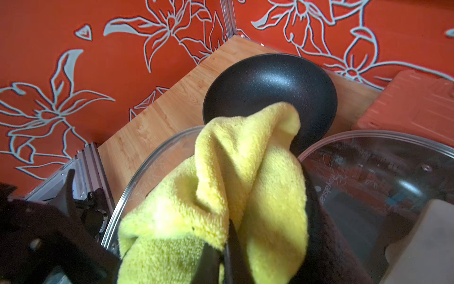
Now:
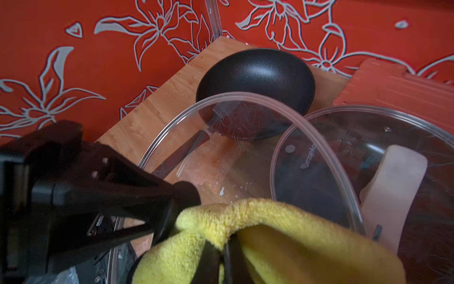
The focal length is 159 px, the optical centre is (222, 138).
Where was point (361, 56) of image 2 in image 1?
[397, 66]
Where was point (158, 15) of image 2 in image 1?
[169, 15]
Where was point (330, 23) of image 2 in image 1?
[360, 26]
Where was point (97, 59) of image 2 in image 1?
[106, 61]
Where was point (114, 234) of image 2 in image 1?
moved
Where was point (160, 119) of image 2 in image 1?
[167, 124]
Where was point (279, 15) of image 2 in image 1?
[300, 16]
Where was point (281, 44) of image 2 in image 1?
[301, 47]
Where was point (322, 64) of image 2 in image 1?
[347, 72]
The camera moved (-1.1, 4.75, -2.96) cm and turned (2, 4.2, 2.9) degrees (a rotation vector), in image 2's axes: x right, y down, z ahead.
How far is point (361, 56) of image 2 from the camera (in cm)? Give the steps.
Same point in image 1: (397, 66)
Lens distortion: small, but non-square pixels can throw off triangulation
Depth by eye ≈ 44.0 cm
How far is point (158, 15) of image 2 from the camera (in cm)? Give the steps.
Same point in image 1: (169, 15)
Lens distortion: small, but non-square pixels can throw off triangulation
Depth by eye ≈ 58.3 cm
